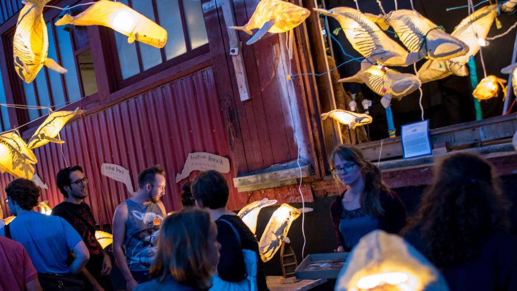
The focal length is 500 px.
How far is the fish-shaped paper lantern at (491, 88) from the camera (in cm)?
387.3
